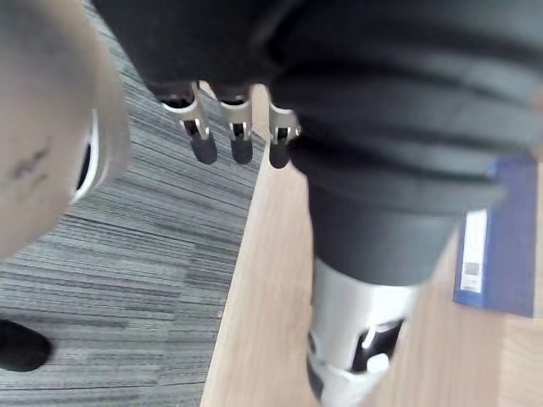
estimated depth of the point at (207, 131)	14.2 cm
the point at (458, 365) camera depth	36.9 cm
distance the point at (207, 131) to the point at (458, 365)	46.1 cm
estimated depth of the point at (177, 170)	59.1 cm
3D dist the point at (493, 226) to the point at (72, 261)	70.3 cm
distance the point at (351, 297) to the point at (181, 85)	8.1 cm
